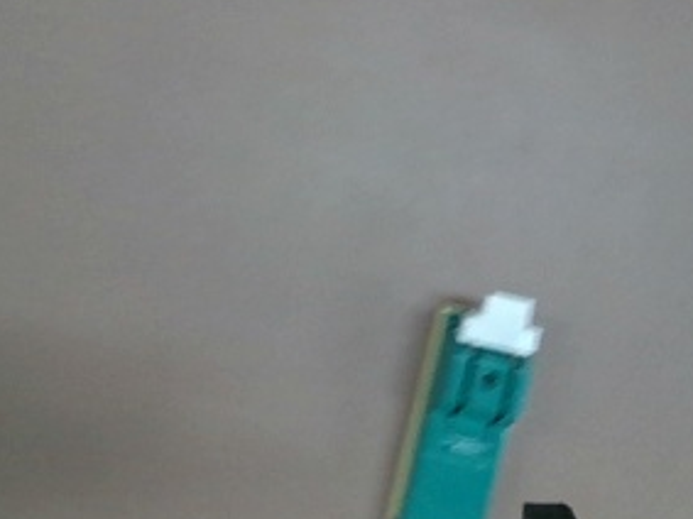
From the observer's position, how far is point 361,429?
1.720 ft

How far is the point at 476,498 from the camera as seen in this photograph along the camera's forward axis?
0.505m

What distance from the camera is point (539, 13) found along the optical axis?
1.726 ft

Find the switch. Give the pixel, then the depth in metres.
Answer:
(466, 419), 0.499 metres

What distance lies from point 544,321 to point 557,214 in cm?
6.0

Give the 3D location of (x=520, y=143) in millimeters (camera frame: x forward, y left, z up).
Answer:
(529, -97, 66)

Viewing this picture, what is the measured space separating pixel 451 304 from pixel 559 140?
11.0 centimetres

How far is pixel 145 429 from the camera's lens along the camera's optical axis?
1.657 feet

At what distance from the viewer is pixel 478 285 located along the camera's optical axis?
0.530 meters

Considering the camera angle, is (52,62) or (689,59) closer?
(52,62)

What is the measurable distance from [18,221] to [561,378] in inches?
12.09

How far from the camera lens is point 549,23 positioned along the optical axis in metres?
0.527

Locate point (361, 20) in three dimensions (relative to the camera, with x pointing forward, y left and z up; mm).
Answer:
(510, -8, 131)

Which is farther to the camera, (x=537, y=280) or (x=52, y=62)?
(x=537, y=280)

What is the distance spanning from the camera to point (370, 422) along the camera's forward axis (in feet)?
1.722

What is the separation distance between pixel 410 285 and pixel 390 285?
0.036 feet

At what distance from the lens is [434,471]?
501mm

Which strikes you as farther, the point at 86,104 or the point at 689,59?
the point at 689,59
